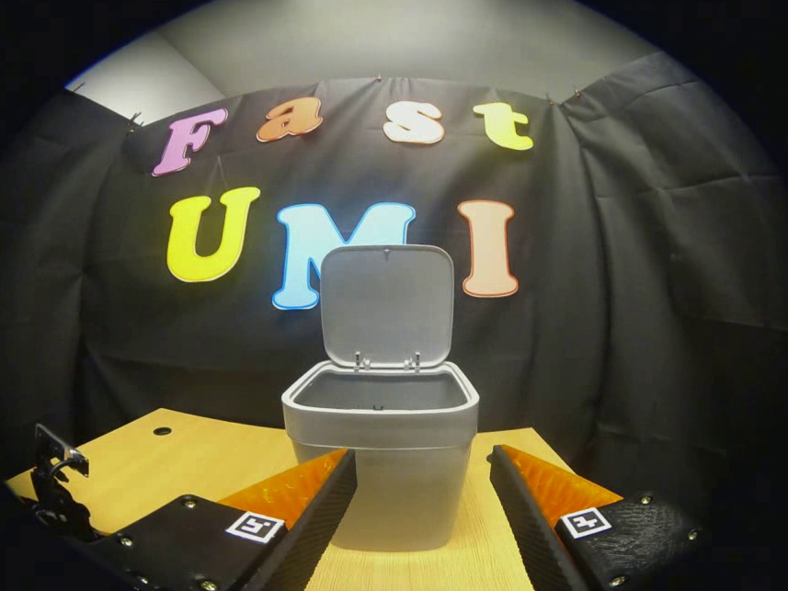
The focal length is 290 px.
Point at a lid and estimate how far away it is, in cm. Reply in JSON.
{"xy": [384, 280], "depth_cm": 41.4}
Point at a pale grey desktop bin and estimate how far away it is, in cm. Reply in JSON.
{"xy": [381, 403], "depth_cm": 43.9}
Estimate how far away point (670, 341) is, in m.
0.56
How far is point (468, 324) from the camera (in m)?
0.73
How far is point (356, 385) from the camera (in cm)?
42.8
